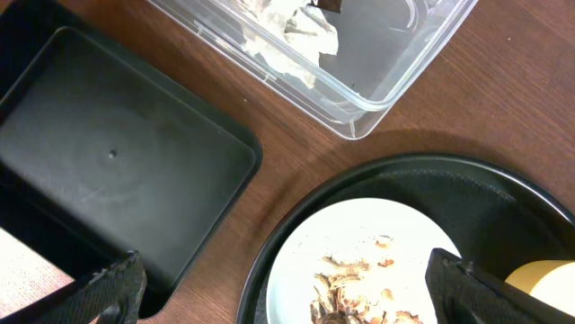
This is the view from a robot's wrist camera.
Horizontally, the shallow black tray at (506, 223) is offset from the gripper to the right.
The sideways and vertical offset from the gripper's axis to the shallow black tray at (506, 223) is 22.0 centimetres right and 11.0 centimetres down.
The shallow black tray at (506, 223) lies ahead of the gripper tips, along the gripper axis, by 16.4 centimetres.
